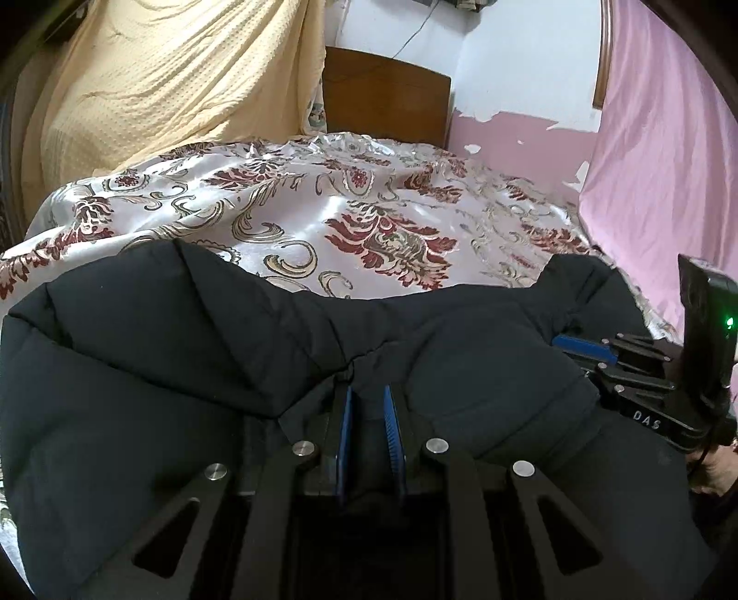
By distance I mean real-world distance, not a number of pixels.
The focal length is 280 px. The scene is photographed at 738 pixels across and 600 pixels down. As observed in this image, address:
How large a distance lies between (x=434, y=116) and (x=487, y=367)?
1.599 metres

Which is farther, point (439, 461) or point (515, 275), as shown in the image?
point (515, 275)

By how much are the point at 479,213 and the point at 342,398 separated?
1.548 ft

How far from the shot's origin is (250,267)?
0.195 m

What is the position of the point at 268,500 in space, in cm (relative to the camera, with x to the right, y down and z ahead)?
(-2.2, 4.1, 5.3)

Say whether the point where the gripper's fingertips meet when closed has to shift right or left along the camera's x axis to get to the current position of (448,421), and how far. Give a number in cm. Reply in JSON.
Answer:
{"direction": "right", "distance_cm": 3.4}

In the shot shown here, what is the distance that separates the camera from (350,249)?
0.260 meters

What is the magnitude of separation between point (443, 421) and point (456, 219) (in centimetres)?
35.9

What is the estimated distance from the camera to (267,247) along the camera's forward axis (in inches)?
8.88

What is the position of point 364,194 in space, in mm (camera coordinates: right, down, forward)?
(-2, -187, 387)

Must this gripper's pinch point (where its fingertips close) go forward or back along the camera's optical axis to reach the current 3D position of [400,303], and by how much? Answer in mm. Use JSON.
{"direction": "forward", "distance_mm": 30}

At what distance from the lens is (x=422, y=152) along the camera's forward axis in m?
1.010

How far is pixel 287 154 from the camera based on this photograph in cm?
66.7

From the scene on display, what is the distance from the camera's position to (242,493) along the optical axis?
6.0cm

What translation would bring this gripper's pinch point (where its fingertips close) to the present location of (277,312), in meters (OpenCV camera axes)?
(-0.042, -0.039, 0.001)

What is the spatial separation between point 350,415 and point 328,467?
0.097 feet

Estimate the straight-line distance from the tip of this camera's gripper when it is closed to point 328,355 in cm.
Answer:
2.5

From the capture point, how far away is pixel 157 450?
0.240 feet

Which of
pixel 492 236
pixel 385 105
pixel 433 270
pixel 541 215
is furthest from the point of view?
pixel 385 105

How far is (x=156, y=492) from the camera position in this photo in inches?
2.48

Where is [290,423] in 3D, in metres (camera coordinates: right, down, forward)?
(-0.031, 0.042, 0.110)

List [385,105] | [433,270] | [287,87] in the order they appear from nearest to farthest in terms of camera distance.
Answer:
[433,270], [287,87], [385,105]

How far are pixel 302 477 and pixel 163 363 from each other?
74mm

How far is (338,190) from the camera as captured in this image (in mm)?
364

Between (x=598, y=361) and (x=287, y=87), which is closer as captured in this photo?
(x=598, y=361)

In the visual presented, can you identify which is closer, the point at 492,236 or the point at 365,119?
the point at 492,236

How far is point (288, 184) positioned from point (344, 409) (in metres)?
0.286
